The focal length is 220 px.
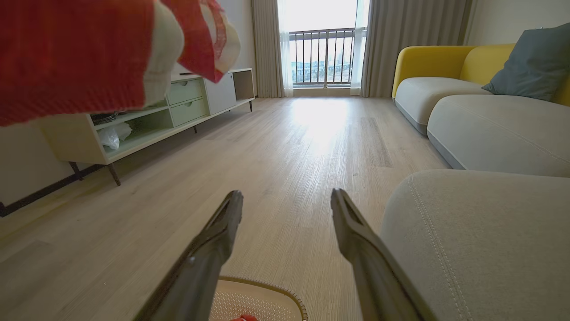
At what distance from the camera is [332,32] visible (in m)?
3.22

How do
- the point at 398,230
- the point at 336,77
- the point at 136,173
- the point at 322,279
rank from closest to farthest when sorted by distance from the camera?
1. the point at 398,230
2. the point at 322,279
3. the point at 136,173
4. the point at 336,77

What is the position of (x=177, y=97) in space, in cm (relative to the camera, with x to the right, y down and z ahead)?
(-74.4, -43.9, 153.4)

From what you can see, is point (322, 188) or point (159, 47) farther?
point (322, 188)

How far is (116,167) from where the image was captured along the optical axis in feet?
4.71

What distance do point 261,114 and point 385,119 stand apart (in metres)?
1.34

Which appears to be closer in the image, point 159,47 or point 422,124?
point 159,47

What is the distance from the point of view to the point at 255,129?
2.02m

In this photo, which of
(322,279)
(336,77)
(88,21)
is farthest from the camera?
(336,77)

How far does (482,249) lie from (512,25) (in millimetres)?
2702

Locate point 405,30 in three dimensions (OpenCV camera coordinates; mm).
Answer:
(1589, -1713, 2845)

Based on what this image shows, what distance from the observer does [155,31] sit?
0.272ft

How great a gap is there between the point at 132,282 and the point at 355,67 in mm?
3540

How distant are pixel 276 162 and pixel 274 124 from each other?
85.5 centimetres

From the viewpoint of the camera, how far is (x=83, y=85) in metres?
0.08

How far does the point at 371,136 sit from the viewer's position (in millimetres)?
1686

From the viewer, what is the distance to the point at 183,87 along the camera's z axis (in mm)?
1566

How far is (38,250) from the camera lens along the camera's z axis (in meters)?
0.79

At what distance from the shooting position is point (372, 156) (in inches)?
53.84

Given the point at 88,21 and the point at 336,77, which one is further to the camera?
the point at 336,77

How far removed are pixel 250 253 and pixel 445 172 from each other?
1.975ft

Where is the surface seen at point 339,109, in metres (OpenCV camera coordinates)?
(0.642, -0.583, 2.537)

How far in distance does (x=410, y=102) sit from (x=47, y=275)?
234.5 cm
